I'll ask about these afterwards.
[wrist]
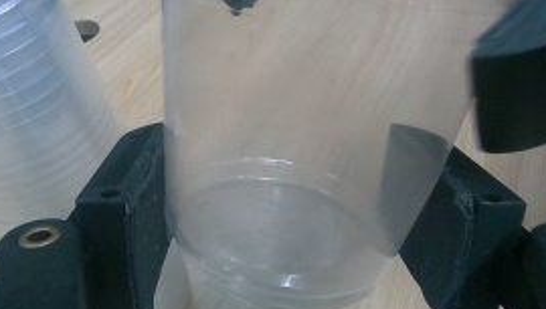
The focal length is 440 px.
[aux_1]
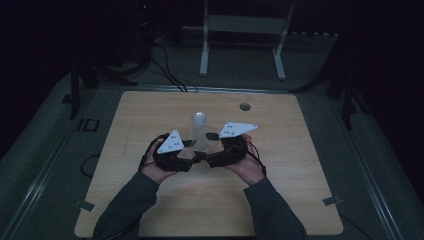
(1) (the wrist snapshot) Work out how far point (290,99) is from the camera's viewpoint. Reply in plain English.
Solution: 7.4 cm or so.
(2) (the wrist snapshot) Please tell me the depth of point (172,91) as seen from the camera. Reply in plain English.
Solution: Its depth is about 8.4 cm.
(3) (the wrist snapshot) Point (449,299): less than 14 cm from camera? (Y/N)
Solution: Y
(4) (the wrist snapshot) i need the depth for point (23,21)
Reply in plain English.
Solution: The camera is 10.6 cm from point (23,21).
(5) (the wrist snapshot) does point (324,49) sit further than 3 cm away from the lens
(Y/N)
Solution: Y
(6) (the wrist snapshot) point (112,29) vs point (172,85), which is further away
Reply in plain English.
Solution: I'd go with point (112,29).
